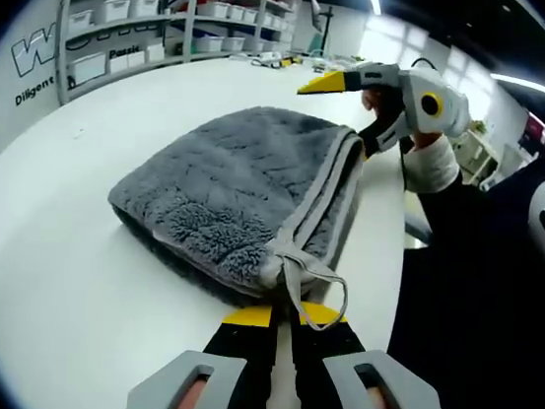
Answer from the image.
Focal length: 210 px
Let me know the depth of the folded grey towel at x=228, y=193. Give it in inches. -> 5.6 inches
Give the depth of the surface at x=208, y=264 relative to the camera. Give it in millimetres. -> 112 millimetres
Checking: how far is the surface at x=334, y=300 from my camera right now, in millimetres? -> 143 millimetres
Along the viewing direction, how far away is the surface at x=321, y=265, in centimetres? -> 11.7 centimetres
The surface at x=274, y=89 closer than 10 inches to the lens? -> No
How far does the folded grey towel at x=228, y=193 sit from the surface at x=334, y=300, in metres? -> 0.111 metres
